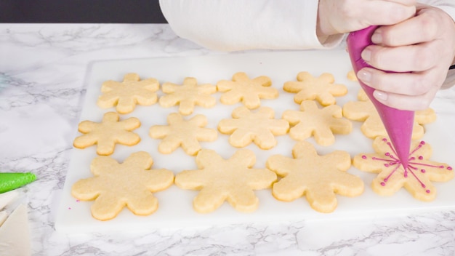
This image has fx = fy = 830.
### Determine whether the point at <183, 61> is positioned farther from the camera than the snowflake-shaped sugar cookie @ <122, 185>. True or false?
True.

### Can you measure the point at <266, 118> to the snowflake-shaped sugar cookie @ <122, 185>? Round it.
17 centimeters.

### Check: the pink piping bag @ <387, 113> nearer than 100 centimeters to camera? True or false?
True.

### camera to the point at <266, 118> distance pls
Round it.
84 centimeters.

